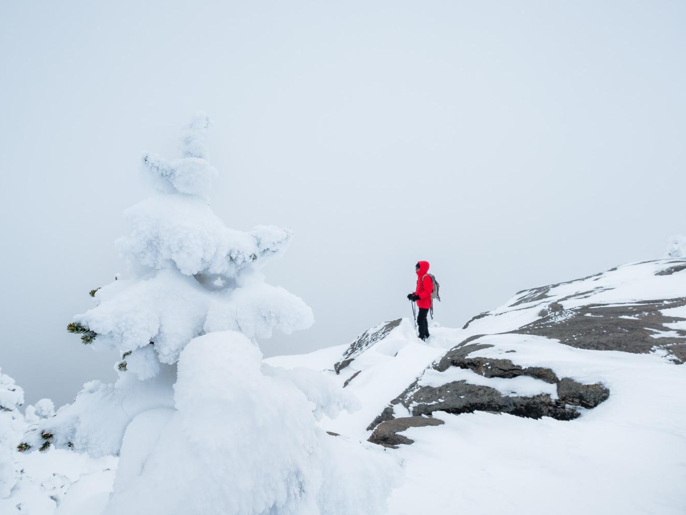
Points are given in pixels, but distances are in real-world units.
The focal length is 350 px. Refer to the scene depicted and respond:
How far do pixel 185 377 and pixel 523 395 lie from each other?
5414 millimetres

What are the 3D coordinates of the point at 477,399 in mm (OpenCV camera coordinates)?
(2387, 2525, 6262)

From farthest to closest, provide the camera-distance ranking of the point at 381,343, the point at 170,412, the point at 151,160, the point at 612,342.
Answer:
the point at 381,343, the point at 612,342, the point at 151,160, the point at 170,412

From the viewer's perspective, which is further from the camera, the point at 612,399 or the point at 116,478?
the point at 612,399

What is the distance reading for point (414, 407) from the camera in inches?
281

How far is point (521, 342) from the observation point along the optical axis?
8.03 m

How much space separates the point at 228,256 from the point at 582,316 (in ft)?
31.7

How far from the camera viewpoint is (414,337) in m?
14.9

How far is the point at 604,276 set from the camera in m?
16.9

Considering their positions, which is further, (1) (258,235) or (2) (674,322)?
(2) (674,322)

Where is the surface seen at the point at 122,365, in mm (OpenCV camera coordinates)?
(-2462, 1210, 3933)

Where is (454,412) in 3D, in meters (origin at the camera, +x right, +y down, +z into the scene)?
(1.98, 2.75, 6.24)

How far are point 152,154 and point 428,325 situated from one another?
13464mm

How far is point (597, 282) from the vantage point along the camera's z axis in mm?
15280

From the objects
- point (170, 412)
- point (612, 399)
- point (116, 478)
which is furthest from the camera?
point (612, 399)

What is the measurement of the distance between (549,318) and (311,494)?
1002cm

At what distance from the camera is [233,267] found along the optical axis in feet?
13.1

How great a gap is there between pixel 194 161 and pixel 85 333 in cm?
207

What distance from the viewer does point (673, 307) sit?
9.04 m

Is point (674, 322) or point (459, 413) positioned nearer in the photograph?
point (459, 413)

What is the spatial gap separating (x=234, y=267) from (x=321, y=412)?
1874 mm

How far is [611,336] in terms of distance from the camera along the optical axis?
737 centimetres

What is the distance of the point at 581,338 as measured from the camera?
7617mm
